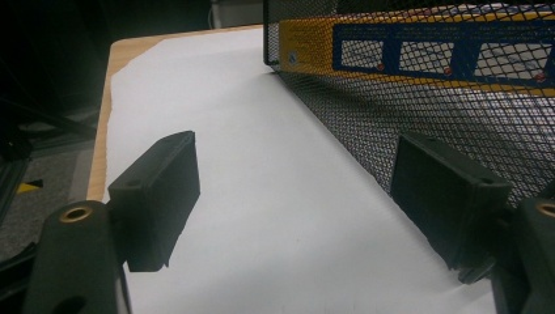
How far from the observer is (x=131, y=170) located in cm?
7.8

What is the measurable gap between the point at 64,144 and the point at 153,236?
5.238ft

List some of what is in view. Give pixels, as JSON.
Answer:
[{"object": "box", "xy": [419, 55]}, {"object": "basket", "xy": [393, 105]}]

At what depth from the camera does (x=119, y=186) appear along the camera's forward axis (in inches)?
2.76

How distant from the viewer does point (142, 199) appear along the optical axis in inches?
2.76

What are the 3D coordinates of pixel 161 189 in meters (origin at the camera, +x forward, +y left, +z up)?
(0.078, 0.032, -0.009)

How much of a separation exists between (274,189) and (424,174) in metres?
0.142

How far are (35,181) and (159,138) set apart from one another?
49.63 inches

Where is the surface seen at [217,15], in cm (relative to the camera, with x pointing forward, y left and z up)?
(168.2, 35.5, 84.7)

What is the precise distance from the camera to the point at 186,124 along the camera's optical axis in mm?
280

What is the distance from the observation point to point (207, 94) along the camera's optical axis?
32.4 cm

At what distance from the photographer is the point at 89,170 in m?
1.214

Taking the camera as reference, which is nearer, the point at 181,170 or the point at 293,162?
the point at 181,170

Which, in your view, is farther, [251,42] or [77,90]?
[77,90]

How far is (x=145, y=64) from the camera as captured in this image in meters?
0.381

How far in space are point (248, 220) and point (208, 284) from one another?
0.049 meters

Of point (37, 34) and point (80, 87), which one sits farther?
point (80, 87)

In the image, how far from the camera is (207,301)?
0.158 m
